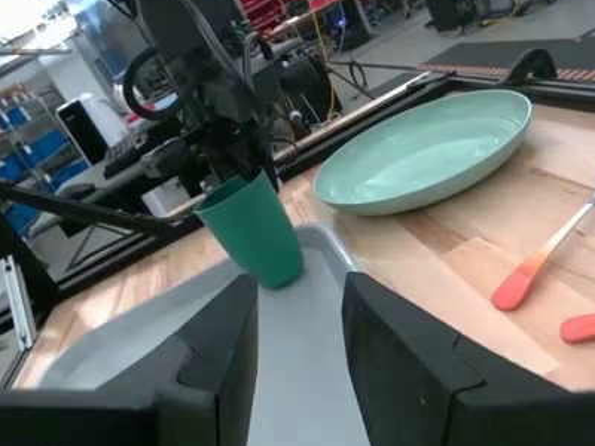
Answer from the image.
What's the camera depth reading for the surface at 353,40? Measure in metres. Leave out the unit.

5.75

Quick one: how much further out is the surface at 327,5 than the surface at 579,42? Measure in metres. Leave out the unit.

1.52

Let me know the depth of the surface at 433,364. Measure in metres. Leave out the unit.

0.07

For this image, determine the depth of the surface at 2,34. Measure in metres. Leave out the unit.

4.62

